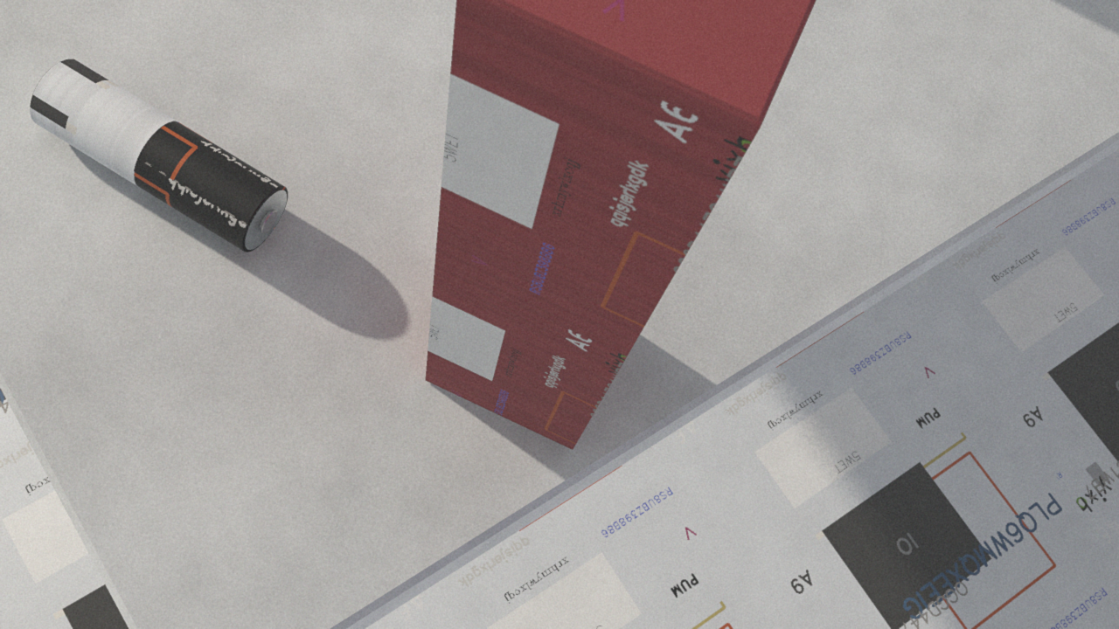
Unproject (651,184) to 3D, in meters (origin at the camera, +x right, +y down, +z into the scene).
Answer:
(0.014, -0.020, 0.178)

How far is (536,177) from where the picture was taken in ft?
0.630

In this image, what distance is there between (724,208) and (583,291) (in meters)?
0.137

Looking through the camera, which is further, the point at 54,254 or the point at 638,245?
the point at 54,254

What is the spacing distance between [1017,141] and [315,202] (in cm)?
22.2

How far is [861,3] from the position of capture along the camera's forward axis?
0.384 meters

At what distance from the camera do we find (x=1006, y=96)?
0.379m

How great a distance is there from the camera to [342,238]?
330 millimetres

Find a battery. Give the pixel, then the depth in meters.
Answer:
(158, 154), 0.310 meters

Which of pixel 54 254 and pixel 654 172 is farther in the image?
pixel 54 254

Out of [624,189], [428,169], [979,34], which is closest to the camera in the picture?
[624,189]

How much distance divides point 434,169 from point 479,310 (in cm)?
9.8

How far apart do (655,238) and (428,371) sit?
0.427 feet

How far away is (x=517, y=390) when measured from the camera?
0.292 meters

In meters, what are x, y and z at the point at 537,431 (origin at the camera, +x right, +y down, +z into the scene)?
(-0.006, 0.032, 0.315)

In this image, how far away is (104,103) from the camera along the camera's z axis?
312mm

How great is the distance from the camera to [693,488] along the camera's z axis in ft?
3.438

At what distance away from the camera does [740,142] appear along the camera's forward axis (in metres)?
0.159
